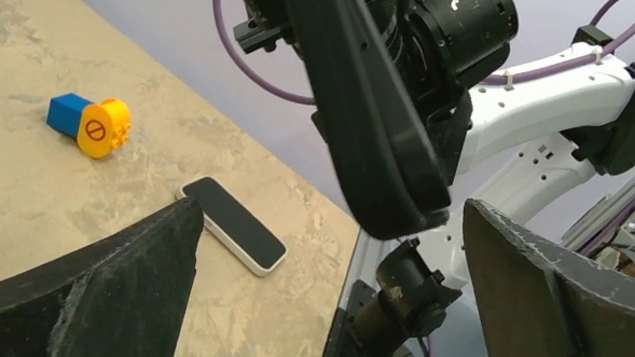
spatial distance the phone located at 243,233 to the small teal block located at 68,104 - 245 mm
the phone distance to camera - 572 mm
the phone measured length - 150 mm
the small teal block depth estimate - 506 mm
